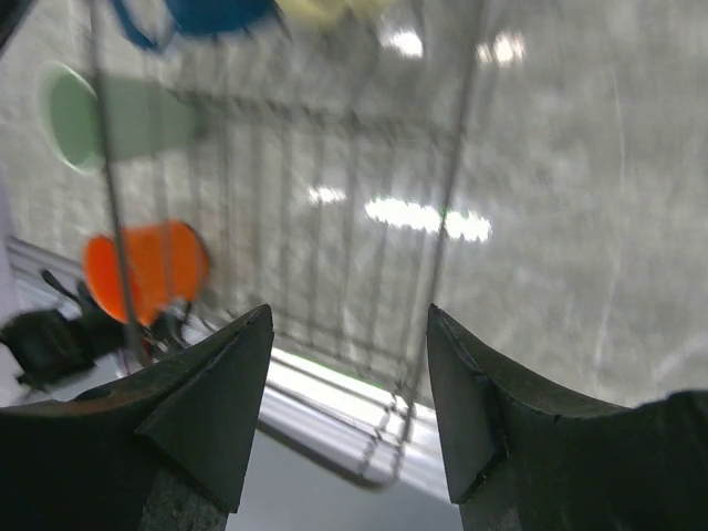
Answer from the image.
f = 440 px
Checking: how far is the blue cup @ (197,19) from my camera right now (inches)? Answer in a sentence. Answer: The estimated depth of the blue cup @ (197,19) from the camera is 10.0 inches.
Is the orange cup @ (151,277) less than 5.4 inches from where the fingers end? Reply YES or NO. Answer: NO.
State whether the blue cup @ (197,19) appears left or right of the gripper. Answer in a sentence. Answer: The lateral correction needed for the blue cup @ (197,19) is to the left.
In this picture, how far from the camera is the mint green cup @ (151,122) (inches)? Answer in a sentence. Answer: The range from the camera to the mint green cup @ (151,122) is 14.2 inches.
